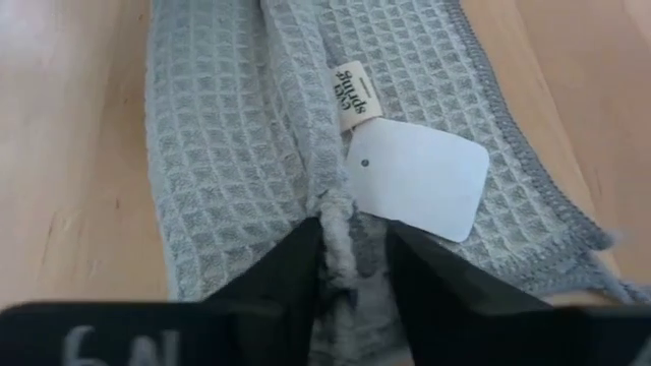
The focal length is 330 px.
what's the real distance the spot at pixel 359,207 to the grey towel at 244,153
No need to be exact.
0.05 metres

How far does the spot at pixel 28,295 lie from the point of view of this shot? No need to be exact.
0.11 metres

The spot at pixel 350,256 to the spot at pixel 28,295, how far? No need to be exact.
0.11 metres

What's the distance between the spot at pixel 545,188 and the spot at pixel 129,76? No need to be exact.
0.17 metres

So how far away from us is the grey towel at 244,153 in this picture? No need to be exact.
0.13 metres

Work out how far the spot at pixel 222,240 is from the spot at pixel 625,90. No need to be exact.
0.16 metres

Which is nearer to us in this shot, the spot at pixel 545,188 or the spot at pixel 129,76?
the spot at pixel 545,188

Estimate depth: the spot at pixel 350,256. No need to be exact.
0.10 metres

